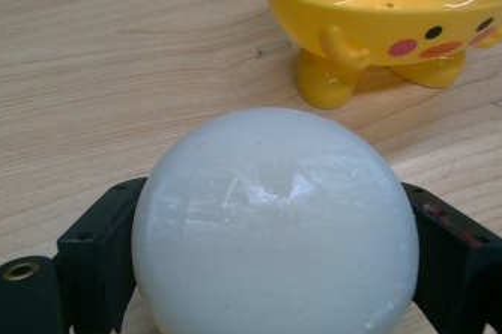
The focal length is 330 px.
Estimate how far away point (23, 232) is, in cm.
13.1
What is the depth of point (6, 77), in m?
0.17
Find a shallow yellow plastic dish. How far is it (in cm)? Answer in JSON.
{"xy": [409, 35], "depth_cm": 11.9}
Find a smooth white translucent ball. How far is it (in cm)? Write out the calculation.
Location: (274, 241)
Opposite edges: (133, 234), (415, 234)
Apparent span = 415 - 133 = 282 px
Real span ≈ 6.3 cm
Depth = focal length * real span / apparent span = 330 * 6.3 / 282 = 7.4 cm
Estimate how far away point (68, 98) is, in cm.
16.5
